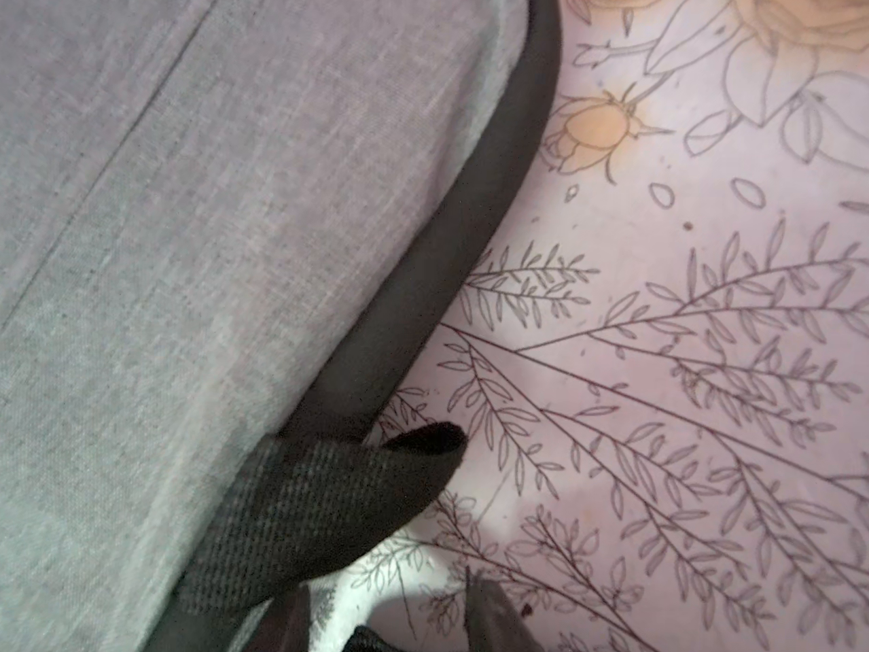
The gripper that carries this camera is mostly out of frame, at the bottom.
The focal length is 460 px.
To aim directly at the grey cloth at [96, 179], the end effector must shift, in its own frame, up.
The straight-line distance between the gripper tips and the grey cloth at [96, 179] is 4 inches.
